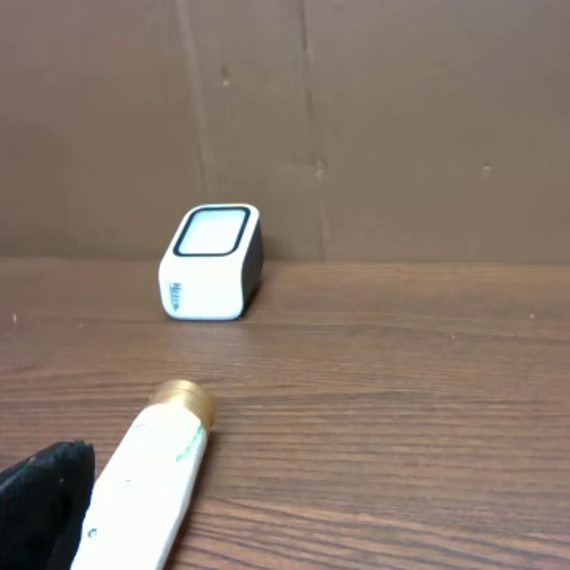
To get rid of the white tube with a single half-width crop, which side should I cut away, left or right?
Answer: Left
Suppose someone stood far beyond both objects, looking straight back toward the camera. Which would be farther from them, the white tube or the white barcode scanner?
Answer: The white tube
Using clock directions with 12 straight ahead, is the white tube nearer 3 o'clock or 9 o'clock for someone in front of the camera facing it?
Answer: 3 o'clock
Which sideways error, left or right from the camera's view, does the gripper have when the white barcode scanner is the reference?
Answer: Right
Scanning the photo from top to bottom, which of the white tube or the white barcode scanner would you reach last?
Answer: The white tube
